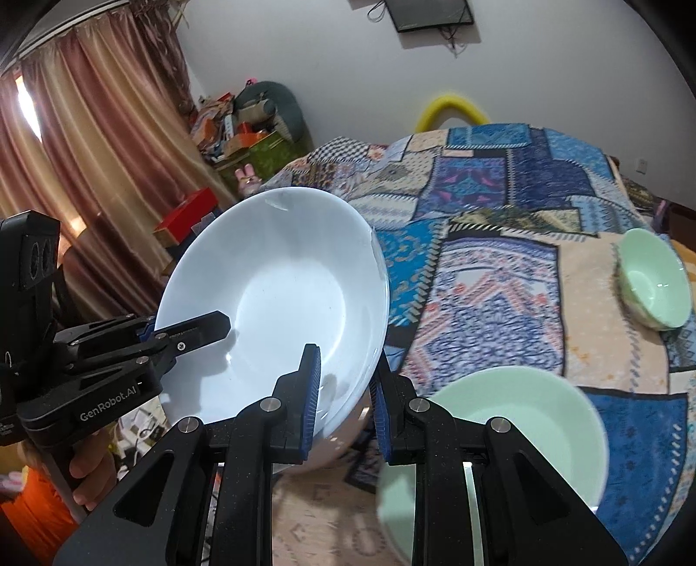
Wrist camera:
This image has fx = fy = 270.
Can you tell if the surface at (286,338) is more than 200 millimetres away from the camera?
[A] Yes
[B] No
B
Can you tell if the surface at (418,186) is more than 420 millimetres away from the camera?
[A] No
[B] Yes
B
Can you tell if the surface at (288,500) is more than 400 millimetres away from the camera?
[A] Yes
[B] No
B
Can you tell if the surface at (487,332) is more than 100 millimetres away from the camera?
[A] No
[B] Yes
B
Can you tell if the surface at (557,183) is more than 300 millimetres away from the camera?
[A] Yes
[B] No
A
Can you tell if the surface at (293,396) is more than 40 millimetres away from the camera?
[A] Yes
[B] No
A
